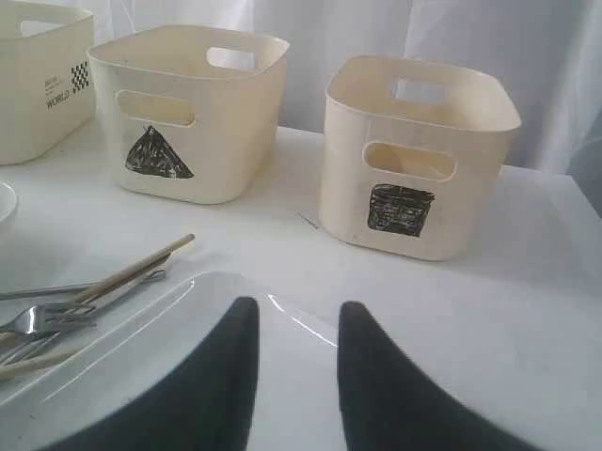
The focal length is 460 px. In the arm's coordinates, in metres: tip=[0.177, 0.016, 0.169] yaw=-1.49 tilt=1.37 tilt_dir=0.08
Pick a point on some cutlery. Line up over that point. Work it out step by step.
Cutlery: at (47, 320)
Going straight down, the gripper lands: below the image
Offset right in the image ≈ -0.165 m
Offset up in the image ≈ 0.151 m
Image right, in the arm's axes = (cos(yaw), sin(yaw)) = (cos(-1.49), sin(-1.49)) = (0.081, -0.997)
Image up, in the arm's axes = (-sin(yaw), cos(yaw)) = (0.997, 0.081)
Move = offset right × image right + offset up × image up = -0.165 × (0.081, -0.997) + 0.151 × (0.997, 0.081) = (0.137, 0.177) m
Goal = tip + move = (0.177, 0.016) + (0.137, 0.177) = (0.314, 0.193) m
Distance to move = √(0.137² + 0.177²) = 0.224 m
Lined up before the move (within 0.02 m)? 0.224 ≥ 0.02, so no
